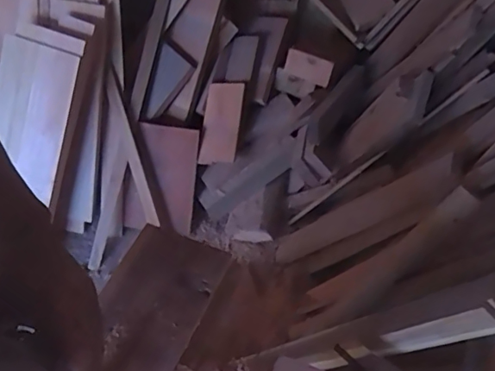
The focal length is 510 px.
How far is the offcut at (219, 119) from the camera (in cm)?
132.3
